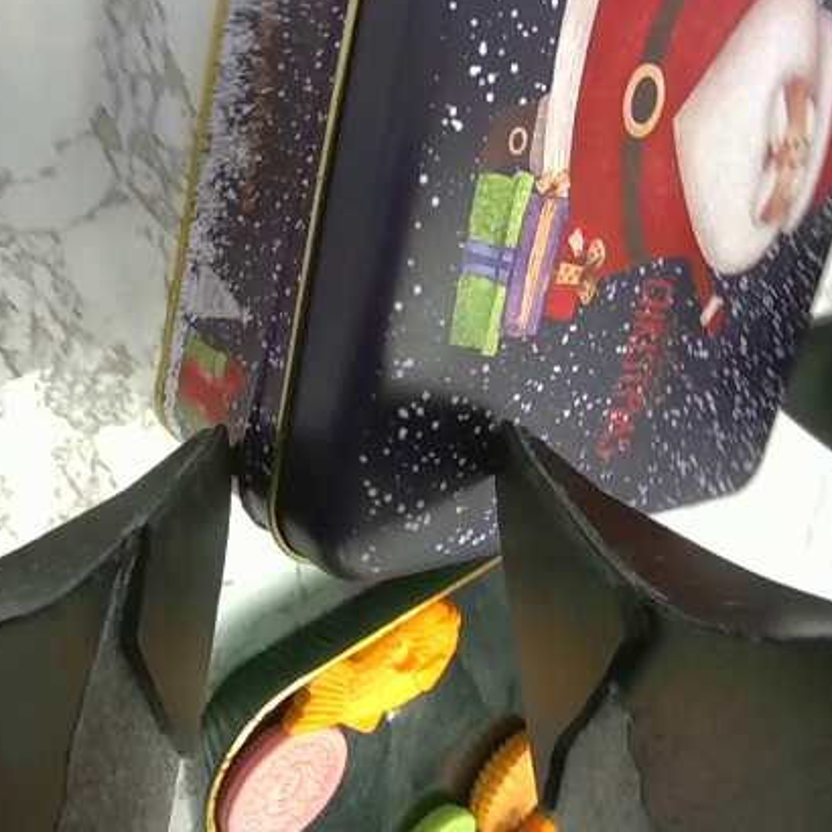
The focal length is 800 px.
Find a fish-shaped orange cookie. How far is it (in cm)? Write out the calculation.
Location: (402, 664)
Endpoints: (295, 735), (457, 630)
Size in pixels = √((457 - 295)² + (735 - 630)²) = 193 px
True size ≈ 6.0 cm
Distance from the camera = focal length · true size / size in pixels = 800 · 6.0 / 193 = 24.9 cm
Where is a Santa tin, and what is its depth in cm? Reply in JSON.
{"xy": [613, 65], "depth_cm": 14.3}
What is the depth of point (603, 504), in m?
0.105
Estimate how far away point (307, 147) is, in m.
0.130
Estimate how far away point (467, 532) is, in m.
0.153
